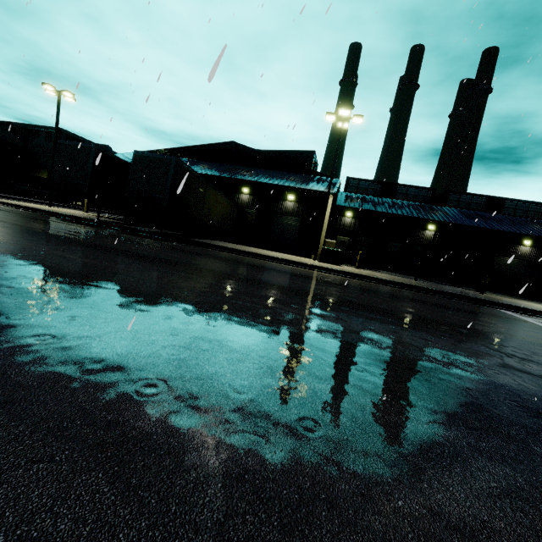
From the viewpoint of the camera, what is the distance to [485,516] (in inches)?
61.1

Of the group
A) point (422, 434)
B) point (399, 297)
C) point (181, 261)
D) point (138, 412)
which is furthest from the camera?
point (399, 297)

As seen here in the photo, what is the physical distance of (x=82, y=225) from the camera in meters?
15.3

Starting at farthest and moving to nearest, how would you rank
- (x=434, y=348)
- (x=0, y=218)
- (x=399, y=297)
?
(x=0, y=218) > (x=399, y=297) > (x=434, y=348)

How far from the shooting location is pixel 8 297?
11.1 feet

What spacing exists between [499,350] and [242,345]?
5243 millimetres

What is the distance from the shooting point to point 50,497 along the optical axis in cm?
123

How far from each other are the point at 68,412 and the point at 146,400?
0.46 meters

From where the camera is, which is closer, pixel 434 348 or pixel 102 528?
pixel 102 528

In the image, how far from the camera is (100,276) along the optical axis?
5176 mm

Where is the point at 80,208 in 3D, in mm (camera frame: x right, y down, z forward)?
(-30324, -9884, 43031)

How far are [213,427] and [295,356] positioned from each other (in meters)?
1.53

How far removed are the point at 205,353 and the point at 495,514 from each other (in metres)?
2.45

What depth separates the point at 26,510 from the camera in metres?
1.16

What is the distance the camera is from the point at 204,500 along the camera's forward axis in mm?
1346

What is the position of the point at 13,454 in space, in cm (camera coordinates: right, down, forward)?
(-132, 94, 140)

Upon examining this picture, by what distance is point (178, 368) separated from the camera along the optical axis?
2484mm

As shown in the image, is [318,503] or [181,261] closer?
[318,503]

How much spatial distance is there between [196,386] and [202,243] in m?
14.5

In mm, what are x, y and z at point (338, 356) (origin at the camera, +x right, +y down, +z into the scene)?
(859, 1097, 3457)

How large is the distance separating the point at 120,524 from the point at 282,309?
13.8 feet

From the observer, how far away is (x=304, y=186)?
2264cm

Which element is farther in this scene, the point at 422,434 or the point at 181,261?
the point at 181,261
